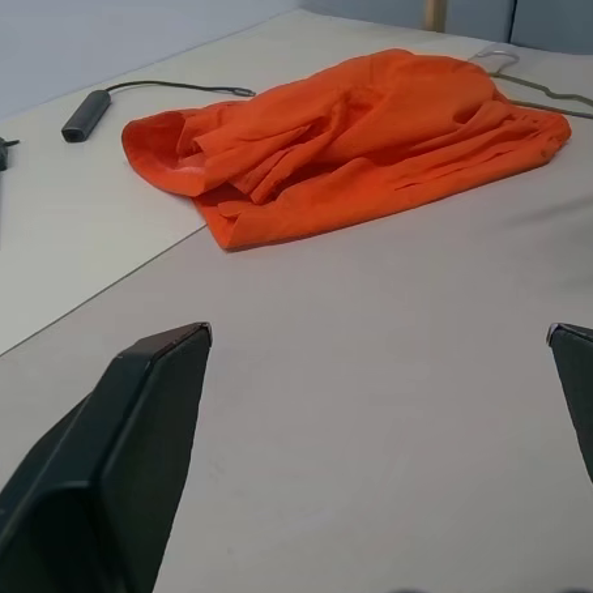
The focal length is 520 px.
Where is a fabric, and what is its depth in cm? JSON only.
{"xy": [391, 131], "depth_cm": 43.8}
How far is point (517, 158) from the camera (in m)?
0.451
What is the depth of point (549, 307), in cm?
31.7
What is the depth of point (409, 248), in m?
0.373
